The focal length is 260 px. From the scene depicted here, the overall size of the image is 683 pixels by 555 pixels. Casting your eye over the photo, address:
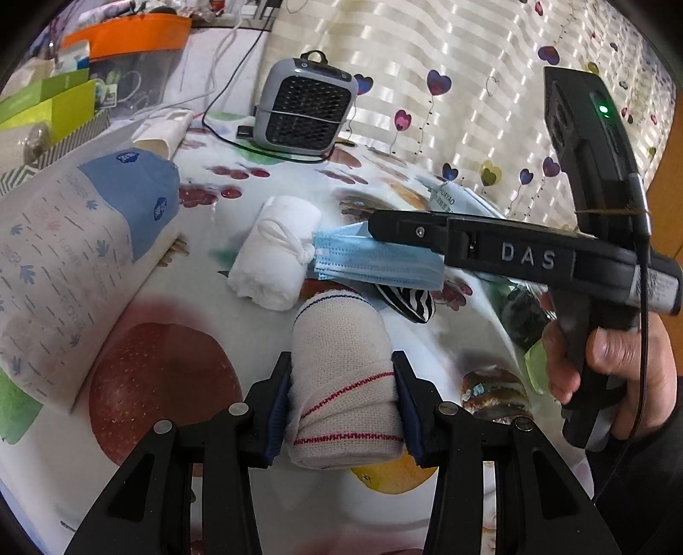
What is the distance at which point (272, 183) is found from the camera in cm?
24.9

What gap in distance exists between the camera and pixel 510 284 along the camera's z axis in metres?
0.286

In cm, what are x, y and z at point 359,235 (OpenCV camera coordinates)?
(1.1, -3.3, 15.5)

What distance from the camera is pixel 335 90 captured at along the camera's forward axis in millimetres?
256

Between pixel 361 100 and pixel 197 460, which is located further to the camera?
pixel 361 100

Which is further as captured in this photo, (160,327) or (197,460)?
(160,327)

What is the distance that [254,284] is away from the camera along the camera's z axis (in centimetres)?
14.0

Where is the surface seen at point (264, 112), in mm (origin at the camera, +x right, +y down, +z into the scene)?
(-92, -216, 258)

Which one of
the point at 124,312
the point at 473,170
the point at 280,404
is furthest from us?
the point at 473,170

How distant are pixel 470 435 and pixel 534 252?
64 millimetres

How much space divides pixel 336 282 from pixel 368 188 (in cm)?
18.9

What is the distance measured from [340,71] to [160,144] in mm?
231

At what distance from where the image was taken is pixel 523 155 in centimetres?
50.7

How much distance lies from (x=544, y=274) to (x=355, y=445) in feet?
0.286

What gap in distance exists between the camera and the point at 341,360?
0.315 ft

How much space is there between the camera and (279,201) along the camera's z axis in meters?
0.190

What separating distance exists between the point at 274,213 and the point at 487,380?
0.201m

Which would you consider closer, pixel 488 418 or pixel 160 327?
pixel 160 327

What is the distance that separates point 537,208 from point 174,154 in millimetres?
959

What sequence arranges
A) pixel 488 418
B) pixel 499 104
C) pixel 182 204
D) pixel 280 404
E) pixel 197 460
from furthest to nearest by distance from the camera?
pixel 499 104
pixel 182 204
pixel 488 418
pixel 280 404
pixel 197 460

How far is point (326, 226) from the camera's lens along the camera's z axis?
227 mm

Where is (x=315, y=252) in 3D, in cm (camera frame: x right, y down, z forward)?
(-1.5, -2.2, 15.7)

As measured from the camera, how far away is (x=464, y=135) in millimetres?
504
